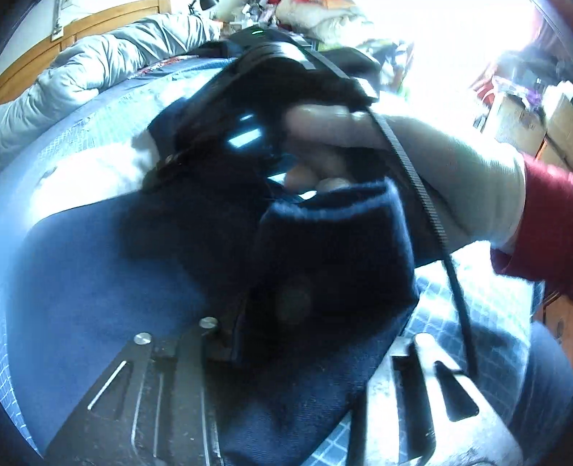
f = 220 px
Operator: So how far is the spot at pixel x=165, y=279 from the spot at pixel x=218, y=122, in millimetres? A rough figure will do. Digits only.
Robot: 92
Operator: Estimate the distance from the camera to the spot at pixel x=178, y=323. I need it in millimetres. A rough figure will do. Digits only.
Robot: 97
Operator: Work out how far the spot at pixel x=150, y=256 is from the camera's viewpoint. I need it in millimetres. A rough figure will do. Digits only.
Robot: 118
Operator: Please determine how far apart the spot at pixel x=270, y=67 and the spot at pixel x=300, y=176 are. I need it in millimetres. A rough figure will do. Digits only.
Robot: 64
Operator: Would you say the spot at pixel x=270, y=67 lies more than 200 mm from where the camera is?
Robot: no
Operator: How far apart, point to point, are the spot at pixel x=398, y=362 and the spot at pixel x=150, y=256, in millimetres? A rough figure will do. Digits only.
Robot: 141
